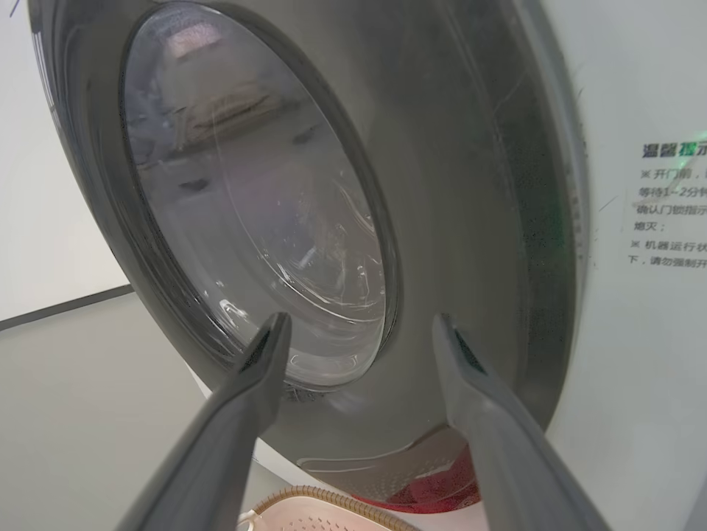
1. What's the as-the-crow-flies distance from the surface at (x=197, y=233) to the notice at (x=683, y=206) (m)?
0.350
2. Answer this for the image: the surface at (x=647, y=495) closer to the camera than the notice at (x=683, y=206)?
no
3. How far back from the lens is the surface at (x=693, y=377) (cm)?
13.1
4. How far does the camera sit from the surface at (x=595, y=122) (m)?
0.125
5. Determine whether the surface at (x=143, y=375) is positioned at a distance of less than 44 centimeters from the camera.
no
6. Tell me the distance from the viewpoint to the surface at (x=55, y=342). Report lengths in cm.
123.8
